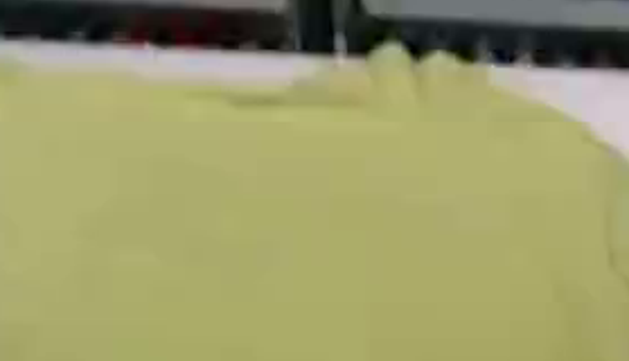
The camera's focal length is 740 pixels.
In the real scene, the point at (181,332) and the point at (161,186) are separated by 0.14 m, point to point.
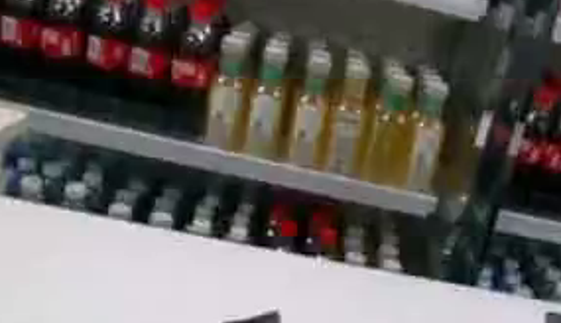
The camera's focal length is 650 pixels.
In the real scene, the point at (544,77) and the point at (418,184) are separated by 0.44 m, point to point.
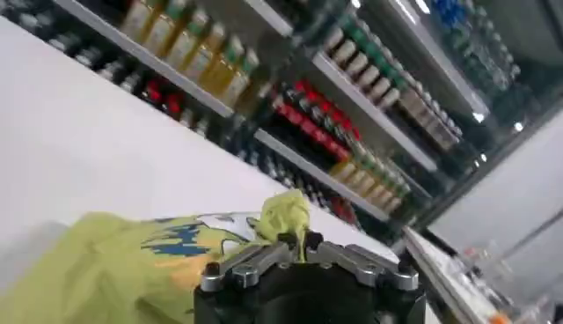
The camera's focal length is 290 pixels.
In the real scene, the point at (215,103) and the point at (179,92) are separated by 0.21 m, point to point.
